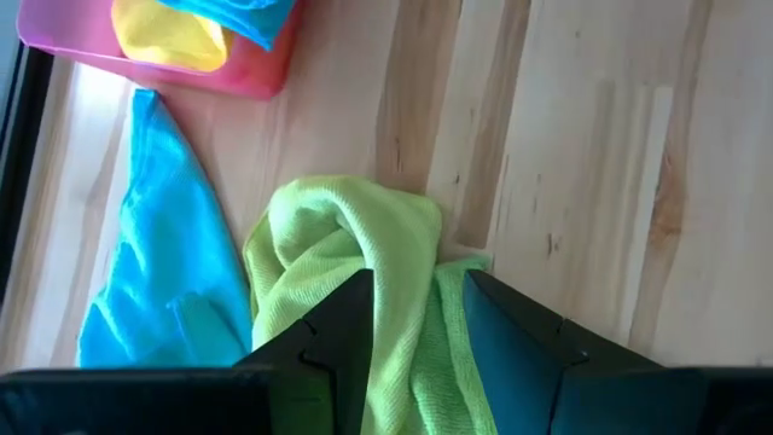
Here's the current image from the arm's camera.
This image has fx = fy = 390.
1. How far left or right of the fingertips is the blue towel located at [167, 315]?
17.1 cm left.
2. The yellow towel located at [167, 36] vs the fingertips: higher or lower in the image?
In the image, the yellow towel located at [167, 36] appears higher than the fingertips.
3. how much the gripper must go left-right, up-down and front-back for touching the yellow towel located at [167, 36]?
Travel 15.9 cm left, 8.3 cm up and 18.7 cm forward.
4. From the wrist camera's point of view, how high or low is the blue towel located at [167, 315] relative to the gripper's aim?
Move 10.5 cm down.
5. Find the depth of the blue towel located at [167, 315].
I'd say 28.1 cm.
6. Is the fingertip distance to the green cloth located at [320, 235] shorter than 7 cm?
no
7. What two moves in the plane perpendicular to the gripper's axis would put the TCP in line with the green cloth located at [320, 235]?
To center the green cloth located at [320, 235] on the tool axis, the gripper moves 5.4 cm left and 3.8 cm down.
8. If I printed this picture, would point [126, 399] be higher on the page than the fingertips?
No.
